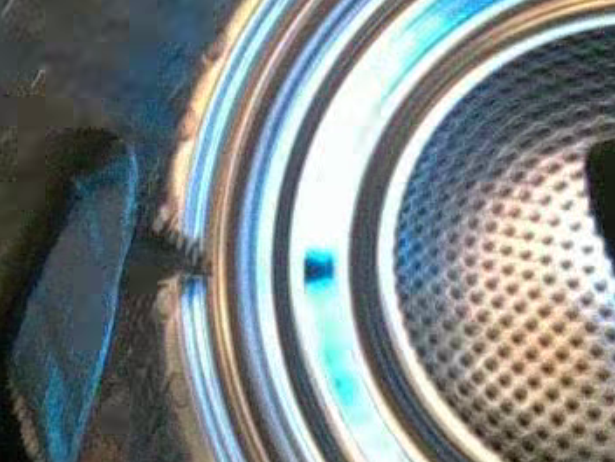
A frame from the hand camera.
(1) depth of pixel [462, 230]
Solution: 51 centimeters.
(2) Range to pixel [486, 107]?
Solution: 50 centimeters.
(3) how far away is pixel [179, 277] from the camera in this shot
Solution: 51 centimeters.
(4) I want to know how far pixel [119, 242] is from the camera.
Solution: 9 centimeters.
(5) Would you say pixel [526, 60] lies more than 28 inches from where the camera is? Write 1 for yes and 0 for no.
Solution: 0
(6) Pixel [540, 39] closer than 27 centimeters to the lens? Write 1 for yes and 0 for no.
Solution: 0
